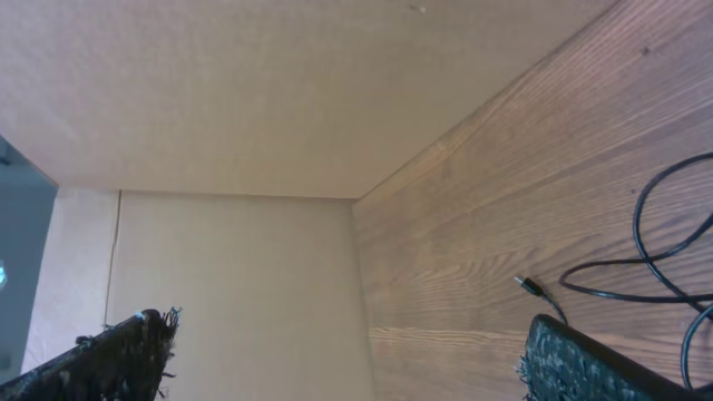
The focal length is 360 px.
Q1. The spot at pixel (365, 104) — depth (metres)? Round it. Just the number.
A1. 0.60

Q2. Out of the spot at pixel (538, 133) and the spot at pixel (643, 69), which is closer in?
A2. spot at pixel (643, 69)

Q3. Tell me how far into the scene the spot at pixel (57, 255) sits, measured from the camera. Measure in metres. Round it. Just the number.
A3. 0.89

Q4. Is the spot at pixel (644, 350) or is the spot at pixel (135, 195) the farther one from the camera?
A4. spot at pixel (135, 195)

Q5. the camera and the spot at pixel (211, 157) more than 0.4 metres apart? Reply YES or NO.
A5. YES

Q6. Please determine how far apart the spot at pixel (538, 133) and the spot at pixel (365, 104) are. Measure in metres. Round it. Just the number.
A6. 0.27

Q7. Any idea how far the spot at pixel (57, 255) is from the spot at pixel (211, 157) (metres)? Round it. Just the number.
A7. 0.50

